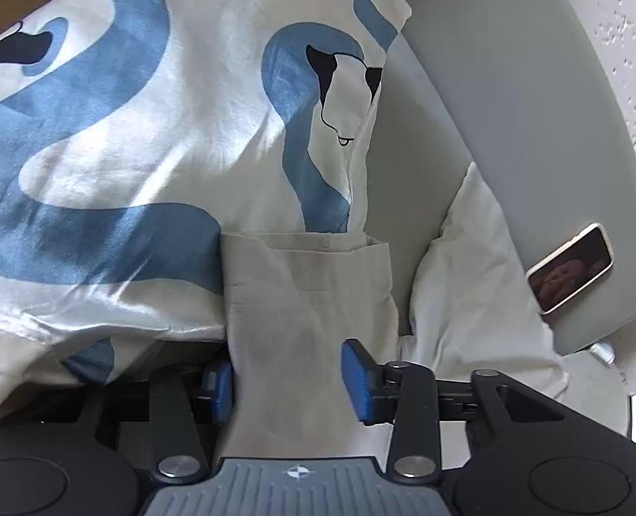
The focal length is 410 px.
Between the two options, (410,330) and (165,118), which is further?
(410,330)

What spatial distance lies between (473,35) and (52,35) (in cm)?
58.0

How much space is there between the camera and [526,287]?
0.548 metres

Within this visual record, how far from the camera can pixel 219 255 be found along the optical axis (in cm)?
13.0

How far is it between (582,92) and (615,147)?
0.104 metres

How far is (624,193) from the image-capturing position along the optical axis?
19.85 inches

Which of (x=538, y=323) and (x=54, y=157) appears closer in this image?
(x=54, y=157)

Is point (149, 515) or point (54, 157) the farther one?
point (54, 157)

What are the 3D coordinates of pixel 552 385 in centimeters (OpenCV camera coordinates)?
(39.3, 21.4, 56.3)

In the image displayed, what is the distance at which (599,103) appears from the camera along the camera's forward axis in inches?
18.67

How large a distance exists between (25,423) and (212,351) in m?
0.068

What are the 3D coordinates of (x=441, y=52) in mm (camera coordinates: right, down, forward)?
(189, -307, 523)

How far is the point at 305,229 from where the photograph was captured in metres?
0.176

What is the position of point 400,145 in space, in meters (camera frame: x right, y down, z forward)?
(0.076, -0.103, 0.354)

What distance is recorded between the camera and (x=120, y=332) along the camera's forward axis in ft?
0.311

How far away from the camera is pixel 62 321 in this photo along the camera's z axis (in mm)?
81

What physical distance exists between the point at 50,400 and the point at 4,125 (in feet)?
0.239

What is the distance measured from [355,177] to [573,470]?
189mm

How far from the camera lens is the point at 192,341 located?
0.116m

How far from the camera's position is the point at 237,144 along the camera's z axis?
13.7 cm

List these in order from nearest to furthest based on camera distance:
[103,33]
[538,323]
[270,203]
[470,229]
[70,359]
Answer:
[70,359], [103,33], [270,203], [470,229], [538,323]

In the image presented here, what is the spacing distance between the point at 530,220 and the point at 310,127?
1.654 ft

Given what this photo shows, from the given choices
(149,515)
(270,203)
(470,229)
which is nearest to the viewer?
(149,515)
